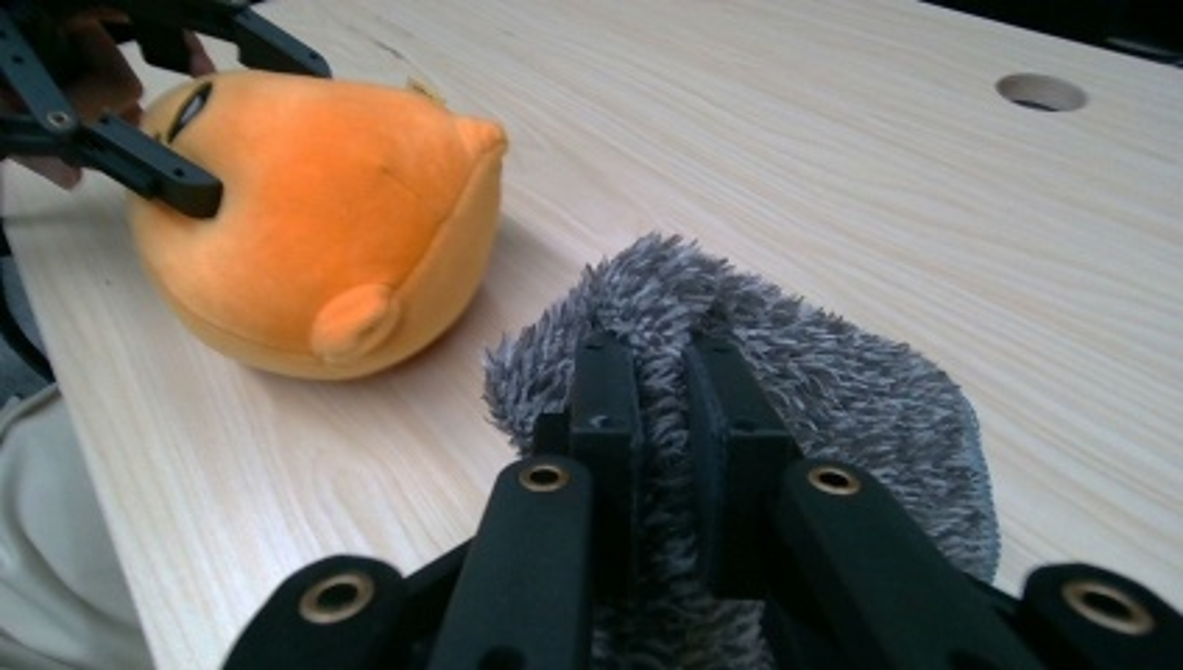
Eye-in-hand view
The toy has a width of 13.3 centimeters.
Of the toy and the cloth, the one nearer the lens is the cloth.
